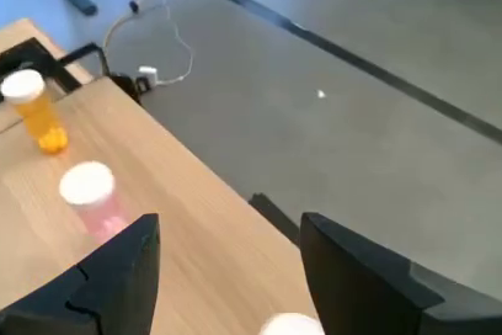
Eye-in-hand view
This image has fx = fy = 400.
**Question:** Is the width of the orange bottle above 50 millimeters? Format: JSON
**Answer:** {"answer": false}

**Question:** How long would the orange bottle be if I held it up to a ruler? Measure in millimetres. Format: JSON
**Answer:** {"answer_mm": 64}

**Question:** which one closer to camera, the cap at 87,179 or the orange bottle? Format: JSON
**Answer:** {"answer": "cap"}

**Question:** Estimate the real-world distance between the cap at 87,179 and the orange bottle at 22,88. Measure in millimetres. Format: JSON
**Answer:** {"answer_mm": 93}

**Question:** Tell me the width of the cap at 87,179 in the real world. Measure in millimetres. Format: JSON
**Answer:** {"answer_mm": 28}

